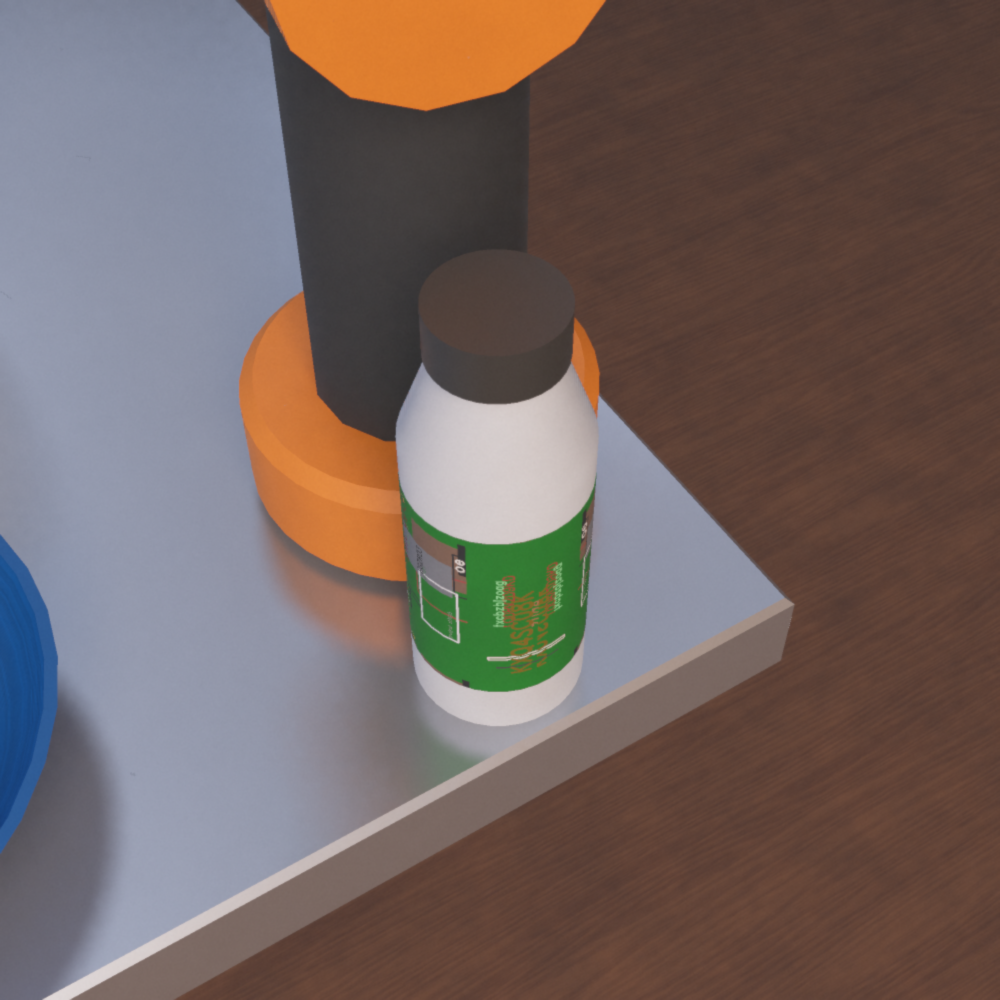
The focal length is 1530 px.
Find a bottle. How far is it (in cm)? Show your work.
Position in the image: (497, 489)
Edges: (399, 487), (595, 487)
Size in pixels = 595 - 399 = 196 px
Actual size: about 4.1 cm
Distance from the camera = focal length * actual size / size in pixels = 1530 * 4.1 / 196 = 32.0 cm
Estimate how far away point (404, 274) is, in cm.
33.9
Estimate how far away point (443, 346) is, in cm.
28.5
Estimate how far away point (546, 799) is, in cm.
129.5
